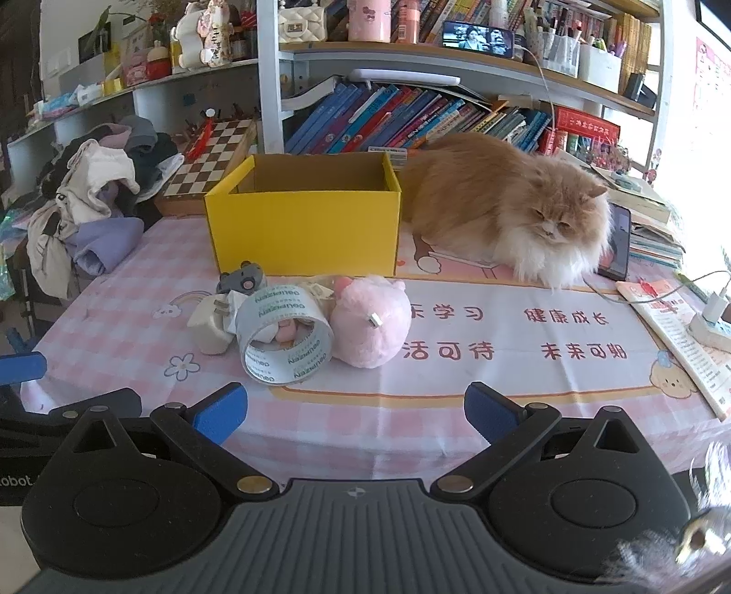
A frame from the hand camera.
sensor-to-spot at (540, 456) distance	2.7 inches
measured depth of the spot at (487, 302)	15.8 inches
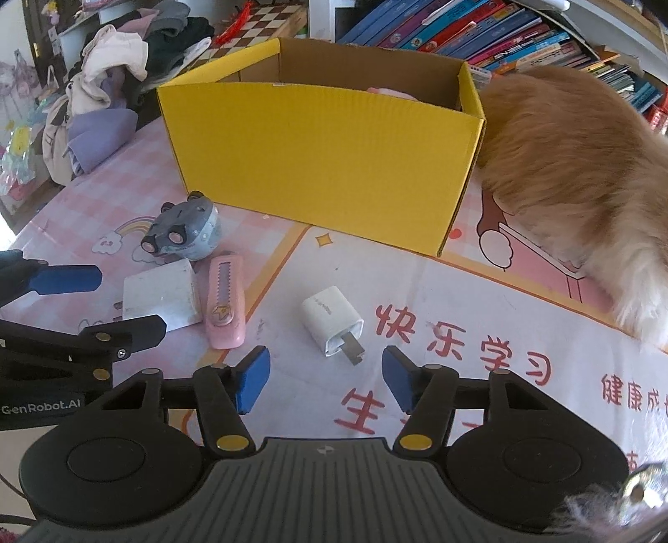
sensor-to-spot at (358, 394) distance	6.6 inches
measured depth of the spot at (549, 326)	7.5 inches
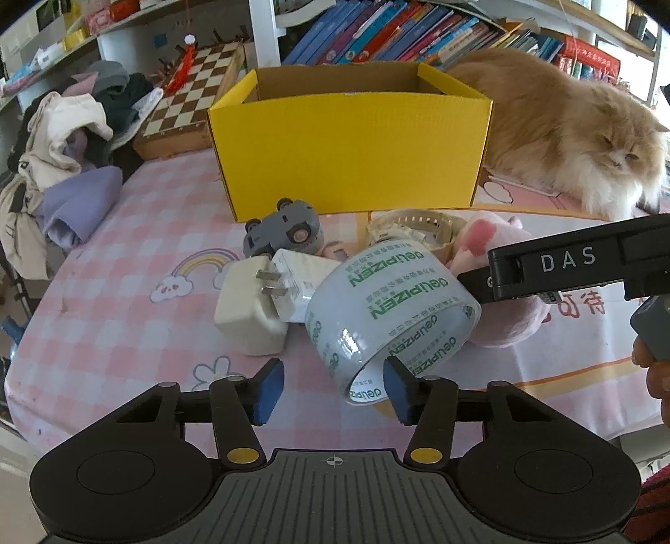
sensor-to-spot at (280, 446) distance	6.3 inches
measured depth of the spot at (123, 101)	15.8 inches
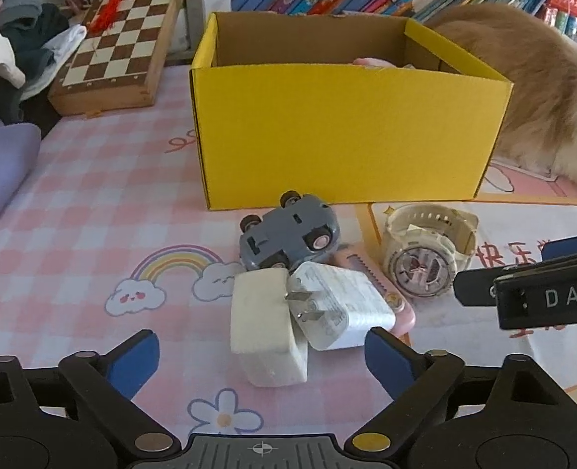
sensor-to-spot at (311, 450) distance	2.3 inches
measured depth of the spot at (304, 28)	14.8 inches
